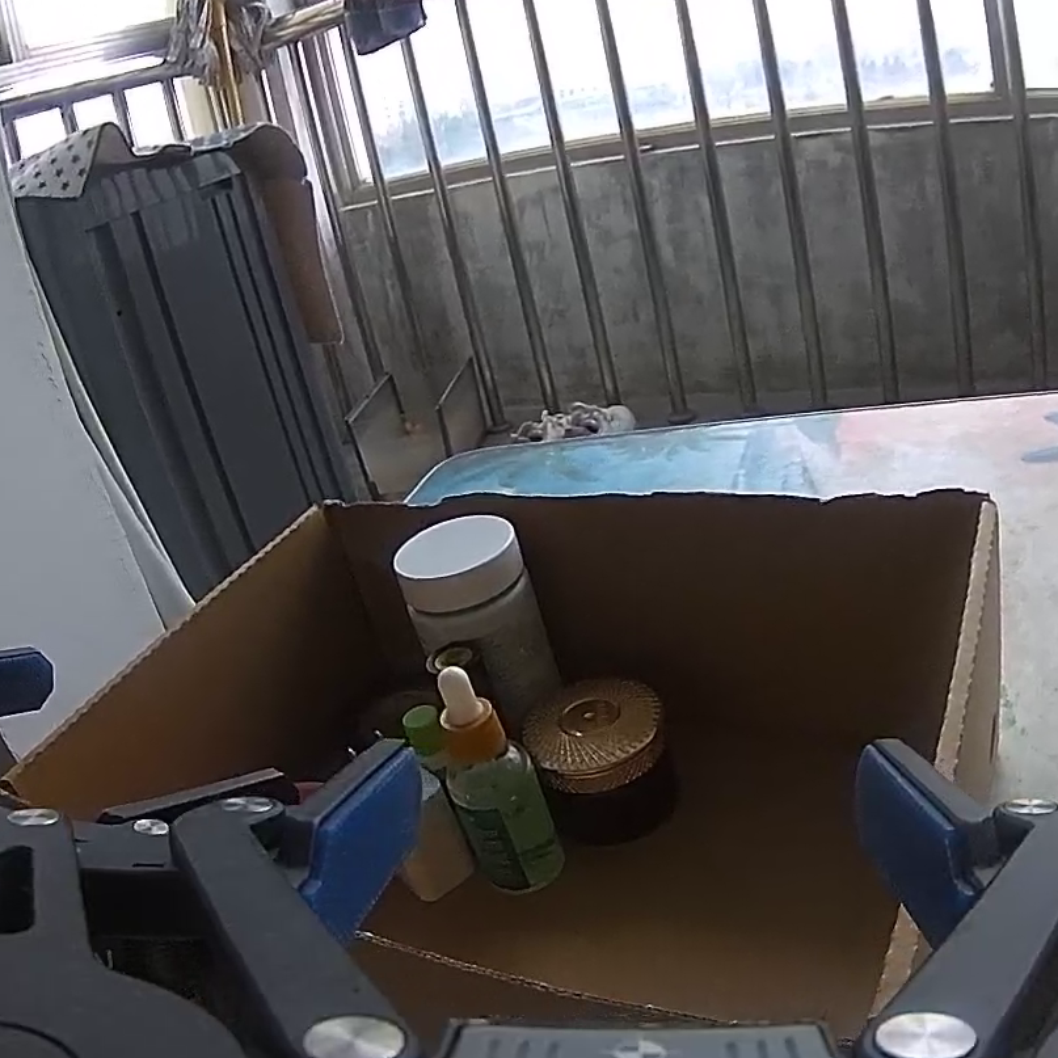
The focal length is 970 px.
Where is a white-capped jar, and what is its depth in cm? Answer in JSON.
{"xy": [463, 580], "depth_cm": 35.1}
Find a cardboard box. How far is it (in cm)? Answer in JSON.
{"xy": [791, 633], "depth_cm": 36.4}
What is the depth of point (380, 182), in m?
1.93
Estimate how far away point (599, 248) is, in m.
1.87
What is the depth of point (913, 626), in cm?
34.2
